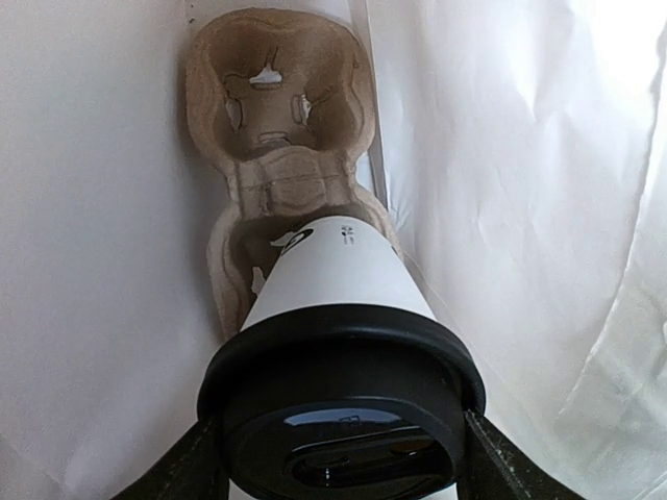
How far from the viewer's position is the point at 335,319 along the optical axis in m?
0.079

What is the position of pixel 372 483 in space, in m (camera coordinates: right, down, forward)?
(0.009, 0.066, 0.083)

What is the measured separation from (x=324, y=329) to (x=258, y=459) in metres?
0.039

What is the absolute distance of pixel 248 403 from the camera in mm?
75

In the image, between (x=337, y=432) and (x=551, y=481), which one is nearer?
(x=551, y=481)

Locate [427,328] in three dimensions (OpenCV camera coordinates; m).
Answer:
(0.022, 0.020, 0.082)

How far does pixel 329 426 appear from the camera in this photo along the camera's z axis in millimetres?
75

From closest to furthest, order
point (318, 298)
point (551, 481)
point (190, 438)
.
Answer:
point (551, 481)
point (190, 438)
point (318, 298)

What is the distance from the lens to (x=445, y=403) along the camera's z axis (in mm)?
76

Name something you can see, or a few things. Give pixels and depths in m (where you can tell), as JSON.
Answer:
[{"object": "takeout coffee", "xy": [339, 282], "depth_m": 0.105}, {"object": "pulp carrier", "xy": [276, 125]}]

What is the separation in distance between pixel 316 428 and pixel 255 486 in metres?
0.031

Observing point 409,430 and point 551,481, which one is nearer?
point 551,481

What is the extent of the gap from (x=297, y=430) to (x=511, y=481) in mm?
51

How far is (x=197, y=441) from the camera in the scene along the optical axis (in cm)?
7.4

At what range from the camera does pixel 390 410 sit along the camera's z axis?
0.232ft

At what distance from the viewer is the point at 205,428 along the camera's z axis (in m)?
0.079

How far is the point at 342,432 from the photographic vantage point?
0.076 meters
